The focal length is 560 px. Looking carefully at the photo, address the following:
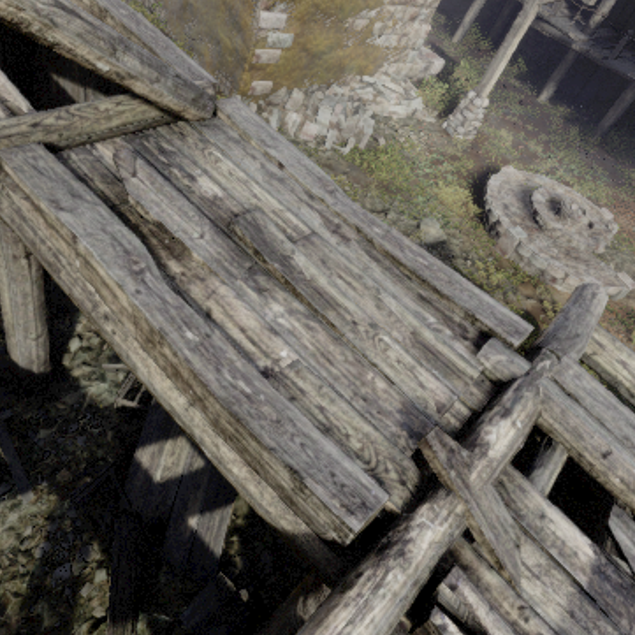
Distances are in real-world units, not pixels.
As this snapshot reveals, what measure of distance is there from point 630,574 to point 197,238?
14.0ft

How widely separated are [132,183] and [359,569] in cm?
355

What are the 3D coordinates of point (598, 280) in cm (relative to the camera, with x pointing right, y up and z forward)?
(613, 85, 1221)

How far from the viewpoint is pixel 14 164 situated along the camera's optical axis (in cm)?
480

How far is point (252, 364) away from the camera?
438 cm

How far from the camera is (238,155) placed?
605 centimetres

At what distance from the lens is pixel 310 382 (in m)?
4.42

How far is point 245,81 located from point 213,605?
11.0 meters

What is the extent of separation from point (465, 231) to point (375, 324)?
858 centimetres

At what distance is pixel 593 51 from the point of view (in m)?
17.6

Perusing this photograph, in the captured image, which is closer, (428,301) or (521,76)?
(428,301)

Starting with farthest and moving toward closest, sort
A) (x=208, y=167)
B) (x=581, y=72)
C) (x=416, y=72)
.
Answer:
(x=581, y=72) → (x=416, y=72) → (x=208, y=167)

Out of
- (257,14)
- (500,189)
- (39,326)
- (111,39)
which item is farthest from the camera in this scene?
(500,189)

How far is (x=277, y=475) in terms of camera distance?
3964 millimetres

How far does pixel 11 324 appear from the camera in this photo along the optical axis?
694 centimetres

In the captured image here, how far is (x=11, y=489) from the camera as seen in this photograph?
753 cm

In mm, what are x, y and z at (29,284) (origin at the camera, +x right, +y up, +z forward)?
(-3249, 399, 6344)

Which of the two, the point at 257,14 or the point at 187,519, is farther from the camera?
the point at 257,14

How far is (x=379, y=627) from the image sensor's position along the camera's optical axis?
11.1ft

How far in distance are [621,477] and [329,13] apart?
12.2 metres

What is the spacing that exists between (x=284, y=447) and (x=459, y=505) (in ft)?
4.21

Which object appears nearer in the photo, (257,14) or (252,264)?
(252,264)

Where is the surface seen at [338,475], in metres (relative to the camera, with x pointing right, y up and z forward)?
(0.14, -1.04, 3.89)
